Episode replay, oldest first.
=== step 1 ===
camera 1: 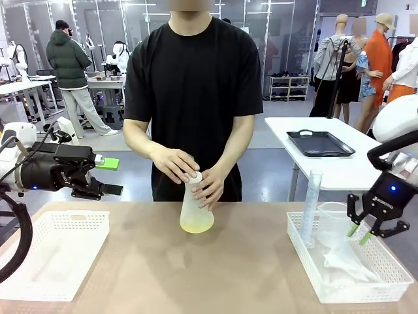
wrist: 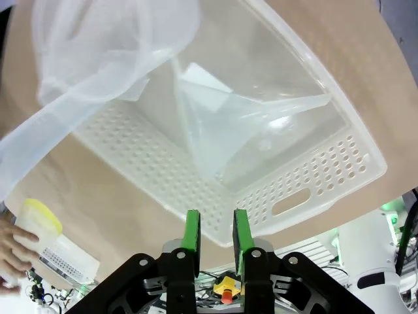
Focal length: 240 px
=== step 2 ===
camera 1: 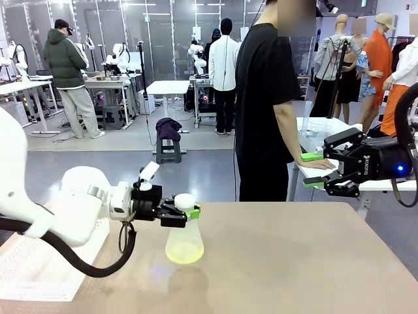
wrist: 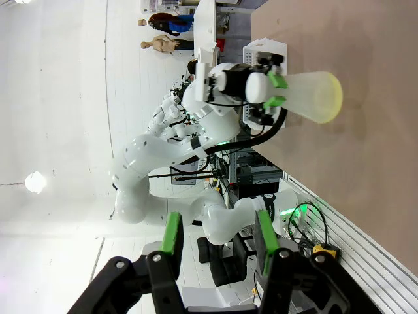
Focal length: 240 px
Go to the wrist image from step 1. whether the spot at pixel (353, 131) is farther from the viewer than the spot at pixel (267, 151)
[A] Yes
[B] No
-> [B]
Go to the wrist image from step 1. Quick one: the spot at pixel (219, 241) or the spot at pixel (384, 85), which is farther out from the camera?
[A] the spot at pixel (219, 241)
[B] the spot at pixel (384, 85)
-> [A]
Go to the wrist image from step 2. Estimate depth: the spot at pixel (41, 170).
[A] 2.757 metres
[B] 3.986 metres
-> [B]
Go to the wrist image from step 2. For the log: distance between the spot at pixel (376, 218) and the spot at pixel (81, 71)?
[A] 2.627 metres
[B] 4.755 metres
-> [B]
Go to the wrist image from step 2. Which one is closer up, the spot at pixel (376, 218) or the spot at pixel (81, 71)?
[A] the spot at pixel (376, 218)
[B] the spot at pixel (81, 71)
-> [A]
